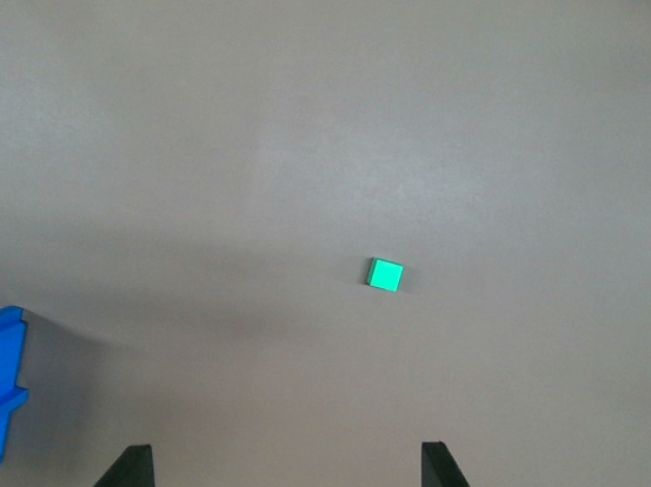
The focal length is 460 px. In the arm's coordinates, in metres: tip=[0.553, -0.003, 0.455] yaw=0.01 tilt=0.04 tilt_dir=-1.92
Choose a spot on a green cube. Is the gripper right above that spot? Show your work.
Green cube: pixel (384, 275)
Going straight down, the gripper lands at: (312, 274)
Error right in the image ~ 0.094 m
Error up in the image ~ 0.002 m
Image right, in the arm's axes = (cos(yaw), sin(yaw)) = (cos(0.01), sin(0.01)) = (1.000, 0.010)
Image up, in the arm's axes = (-sin(yaw), cos(yaw)) = (-0.010, 1.000)
Move = error right * image right + error up * image up = 0.094 * (1.000, 0.010) + 0.002 * (-0.010, 1.000) = (0.094, 0.003) m
Goal = tip + move = (0.553, -0.003) + (0.094, 0.003) = (0.647, 0.000) m
Distance to move = sqrt(0.094**2 + 0.003**2) = 0.094 m
Lined up (within 0.02 m)? 0.094 >= 0.02, so no
